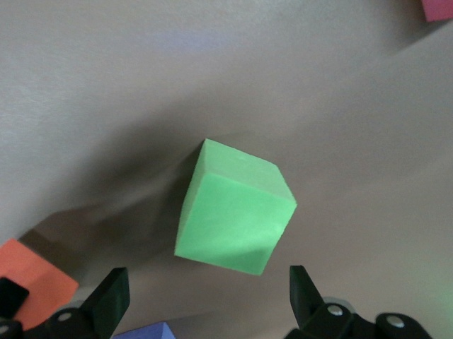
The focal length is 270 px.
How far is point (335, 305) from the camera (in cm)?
10.9
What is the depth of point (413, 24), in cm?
18.0
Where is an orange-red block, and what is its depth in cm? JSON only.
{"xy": [52, 289], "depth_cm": 18.1}
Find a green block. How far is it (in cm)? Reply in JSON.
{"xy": [239, 205], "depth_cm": 15.5}
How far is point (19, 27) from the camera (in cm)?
16.5
